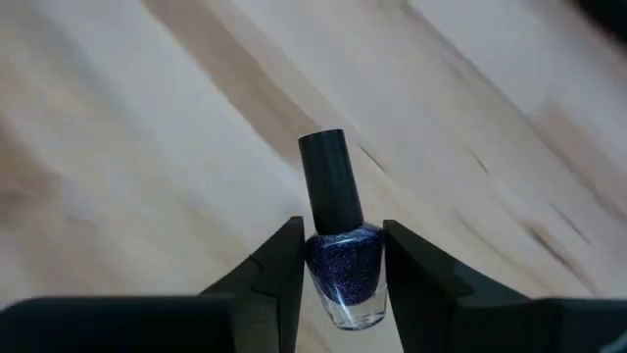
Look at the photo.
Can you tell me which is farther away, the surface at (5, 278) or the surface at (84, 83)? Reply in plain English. Of the surface at (5, 278) and the surface at (84, 83), the more distant from the viewpoint is the surface at (84, 83).
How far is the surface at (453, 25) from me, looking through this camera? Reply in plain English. The camera is separated from the surface at (453, 25) by 20.9 centimeters.
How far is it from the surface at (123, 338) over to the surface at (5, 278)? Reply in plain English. The Euclidean distance from the surface at (123, 338) to the surface at (5, 278) measures 17.6 centimeters.
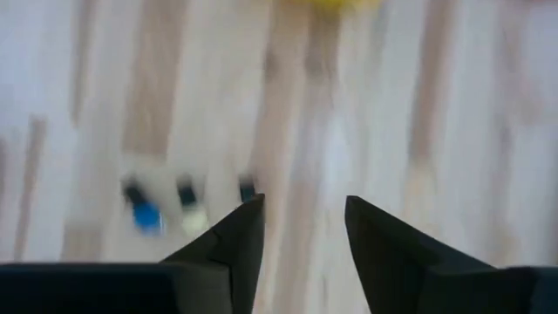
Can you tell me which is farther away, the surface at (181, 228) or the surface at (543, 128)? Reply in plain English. Of the surface at (181, 228) and the surface at (543, 128), the more distant from the viewpoint is the surface at (543, 128).
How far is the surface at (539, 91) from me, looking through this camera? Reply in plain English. The camera is separated from the surface at (539, 91) by 34.5 centimeters.
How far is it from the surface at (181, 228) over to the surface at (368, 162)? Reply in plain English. The Euclidean distance from the surface at (181, 228) to the surface at (368, 162) measures 21.8 centimeters.
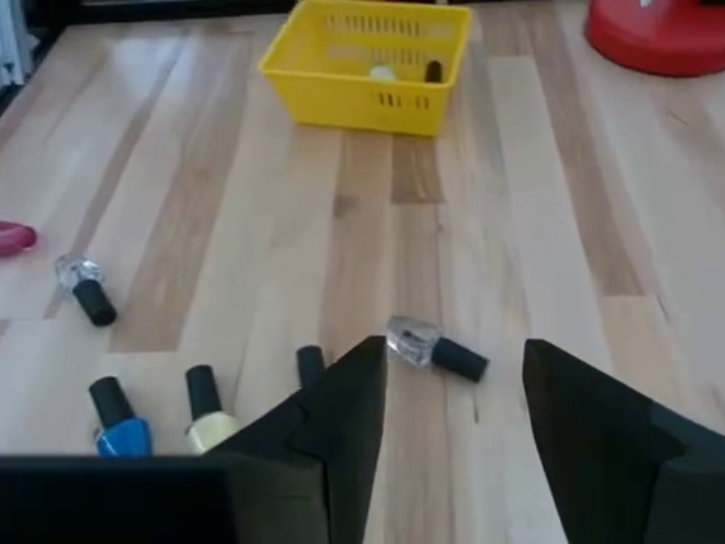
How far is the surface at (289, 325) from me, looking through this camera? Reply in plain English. The camera is separated from the surface at (289, 325) by 31.4 centimeters.
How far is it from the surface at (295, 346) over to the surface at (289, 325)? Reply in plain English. The Euclidean distance from the surface at (295, 346) to the surface at (289, 325) measures 1.6 centimeters.
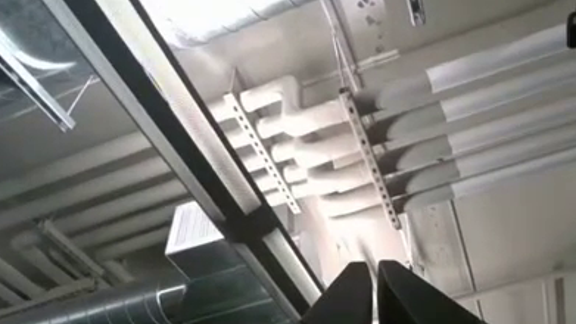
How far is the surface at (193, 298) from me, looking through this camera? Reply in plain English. The camera is separated from the surface at (193, 298) by 238.7 centimeters.
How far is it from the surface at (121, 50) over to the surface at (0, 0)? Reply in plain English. The Euclidean distance from the surface at (121, 50) to the surface at (0, 0) measures 56.2 centimeters.
